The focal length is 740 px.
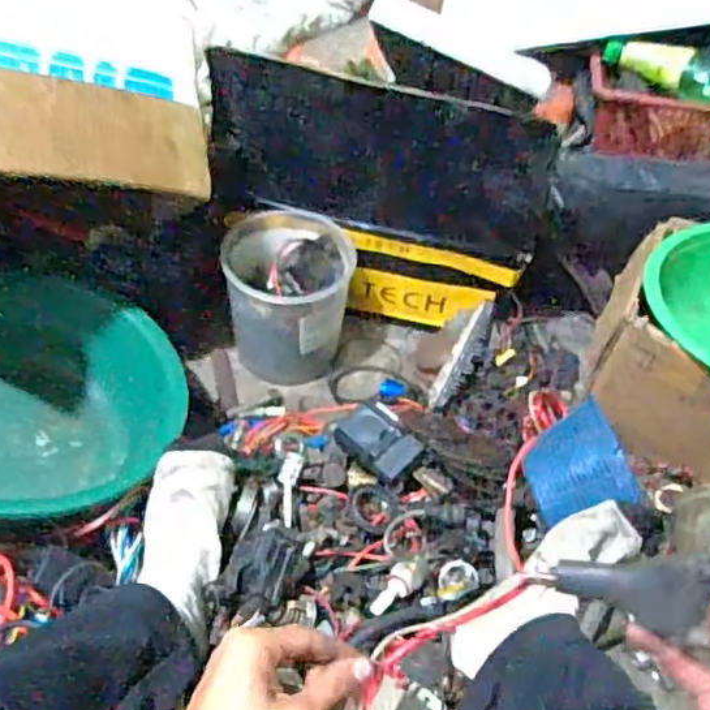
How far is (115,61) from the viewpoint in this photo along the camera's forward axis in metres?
0.803

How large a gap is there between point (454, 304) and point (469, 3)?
14.94 inches

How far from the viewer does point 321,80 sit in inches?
37.86

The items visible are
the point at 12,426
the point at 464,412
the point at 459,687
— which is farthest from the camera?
the point at 464,412

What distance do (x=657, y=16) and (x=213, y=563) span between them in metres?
0.847

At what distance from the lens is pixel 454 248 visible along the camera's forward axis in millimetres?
1033

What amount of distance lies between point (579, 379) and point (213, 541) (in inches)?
23.15

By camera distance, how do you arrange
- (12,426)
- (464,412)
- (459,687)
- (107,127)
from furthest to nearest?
(464,412)
(12,426)
(107,127)
(459,687)

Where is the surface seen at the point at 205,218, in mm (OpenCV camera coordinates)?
(-197, -159, 995)

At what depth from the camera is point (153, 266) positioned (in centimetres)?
97.4

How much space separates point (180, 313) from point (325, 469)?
0.301 metres

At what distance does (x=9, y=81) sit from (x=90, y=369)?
13.37 inches

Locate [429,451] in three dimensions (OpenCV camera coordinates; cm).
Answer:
(8.9, 13.0, 90.7)

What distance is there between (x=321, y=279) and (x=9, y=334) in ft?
1.269

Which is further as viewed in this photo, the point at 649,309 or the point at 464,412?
the point at 464,412

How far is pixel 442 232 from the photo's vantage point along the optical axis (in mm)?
1026

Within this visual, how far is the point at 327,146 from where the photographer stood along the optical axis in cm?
99.5

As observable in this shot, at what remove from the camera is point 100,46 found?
0.799m

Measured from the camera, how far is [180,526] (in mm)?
741

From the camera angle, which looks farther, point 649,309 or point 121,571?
point 649,309

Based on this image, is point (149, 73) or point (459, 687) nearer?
point (459, 687)

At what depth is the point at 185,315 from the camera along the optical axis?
1.014 m

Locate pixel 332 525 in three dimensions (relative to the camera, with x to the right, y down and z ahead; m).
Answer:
(-0.028, 0.210, 0.844)
